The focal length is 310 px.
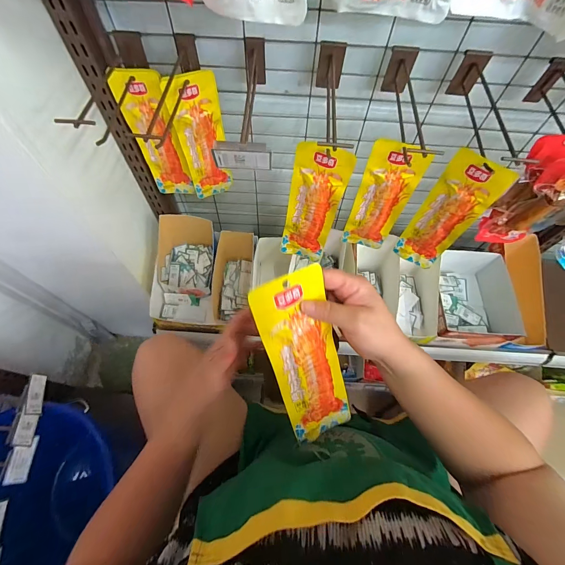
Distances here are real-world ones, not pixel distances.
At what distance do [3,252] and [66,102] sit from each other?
1.160 feet

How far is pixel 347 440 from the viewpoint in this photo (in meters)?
0.39

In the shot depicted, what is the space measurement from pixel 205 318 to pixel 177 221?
0.748 feet

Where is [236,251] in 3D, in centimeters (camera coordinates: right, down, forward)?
(-11.7, -7.8, 77.4)

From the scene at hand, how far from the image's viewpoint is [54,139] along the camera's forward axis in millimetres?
395

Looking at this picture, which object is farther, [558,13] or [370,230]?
[370,230]

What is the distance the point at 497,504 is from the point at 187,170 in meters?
0.65

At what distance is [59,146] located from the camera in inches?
15.94

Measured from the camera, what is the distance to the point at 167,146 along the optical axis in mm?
521

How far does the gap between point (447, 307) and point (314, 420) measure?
505mm

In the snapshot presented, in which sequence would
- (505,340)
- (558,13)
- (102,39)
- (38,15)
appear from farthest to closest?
(505,340) → (102,39) → (38,15) → (558,13)

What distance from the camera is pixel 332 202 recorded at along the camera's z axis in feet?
1.41

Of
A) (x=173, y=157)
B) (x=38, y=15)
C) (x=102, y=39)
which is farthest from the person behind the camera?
(x=173, y=157)

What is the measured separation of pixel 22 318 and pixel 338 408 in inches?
30.74

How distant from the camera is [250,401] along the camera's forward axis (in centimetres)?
60.5

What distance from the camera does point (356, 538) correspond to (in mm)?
240

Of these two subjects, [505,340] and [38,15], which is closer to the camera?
[38,15]

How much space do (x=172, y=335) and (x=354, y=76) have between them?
52.6 centimetres

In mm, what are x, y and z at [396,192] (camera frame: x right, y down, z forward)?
(165, -130, 444)

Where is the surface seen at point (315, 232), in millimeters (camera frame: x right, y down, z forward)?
(54, -82, 501)

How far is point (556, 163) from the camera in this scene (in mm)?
381

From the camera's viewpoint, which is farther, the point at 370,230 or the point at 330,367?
the point at 370,230

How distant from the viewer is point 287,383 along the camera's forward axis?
0.33 metres
